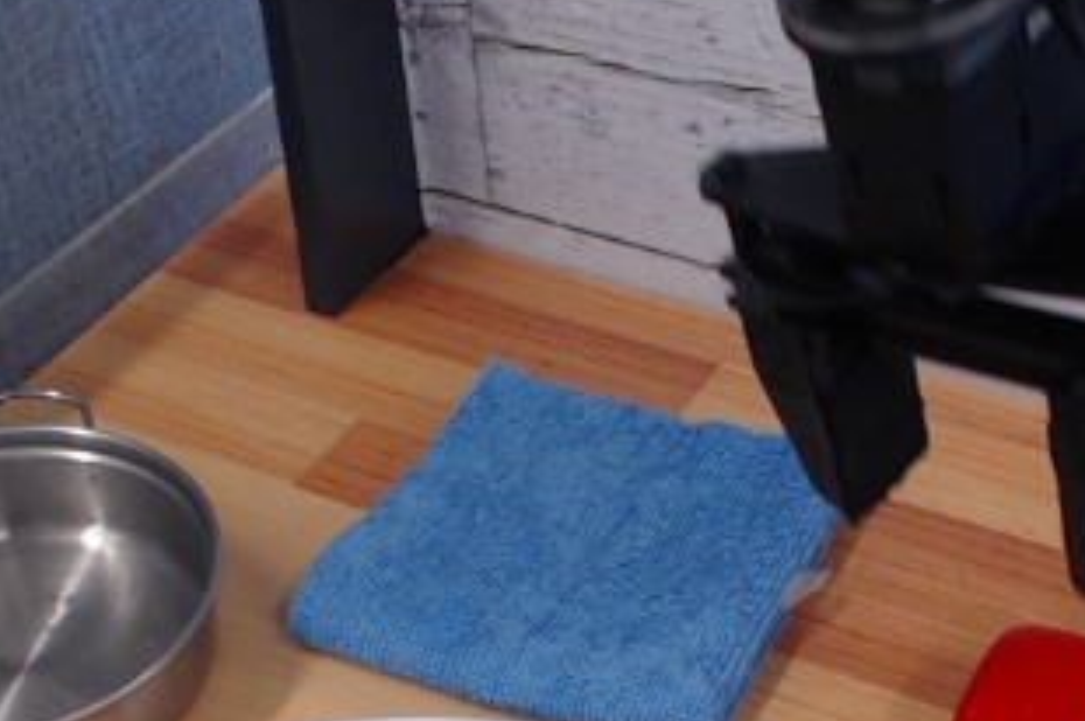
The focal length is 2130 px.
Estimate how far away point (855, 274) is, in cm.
37.6
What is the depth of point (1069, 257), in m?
0.335
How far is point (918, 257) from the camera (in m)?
0.344
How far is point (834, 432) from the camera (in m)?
0.390
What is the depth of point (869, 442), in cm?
40.1
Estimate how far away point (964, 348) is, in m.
0.362
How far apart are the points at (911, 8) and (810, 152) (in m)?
0.066
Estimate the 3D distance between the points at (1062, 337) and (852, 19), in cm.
6.7
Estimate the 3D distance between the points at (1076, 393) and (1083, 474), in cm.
1.7
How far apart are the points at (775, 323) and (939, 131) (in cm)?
6.1
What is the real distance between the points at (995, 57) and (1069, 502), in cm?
7.6
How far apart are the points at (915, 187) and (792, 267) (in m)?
0.045
